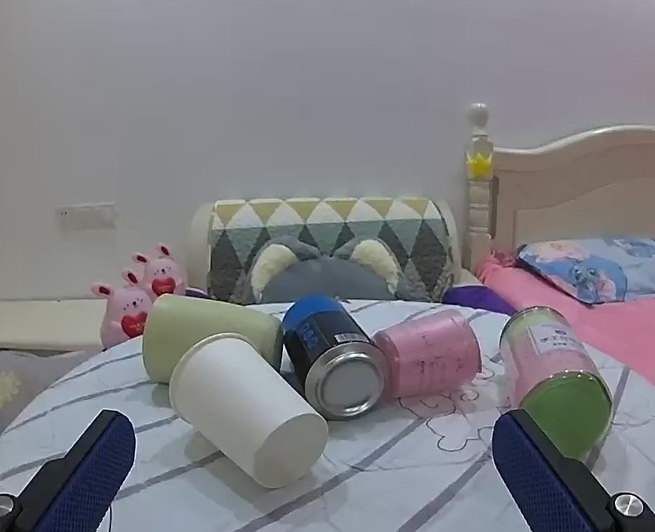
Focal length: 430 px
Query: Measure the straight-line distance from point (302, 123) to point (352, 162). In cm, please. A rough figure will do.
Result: Looks like 19 centimeters.
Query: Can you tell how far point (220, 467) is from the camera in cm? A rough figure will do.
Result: The camera is 24 centimeters from point (220, 467).
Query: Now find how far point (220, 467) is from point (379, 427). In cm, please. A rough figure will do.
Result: Straight line: 11 centimeters.
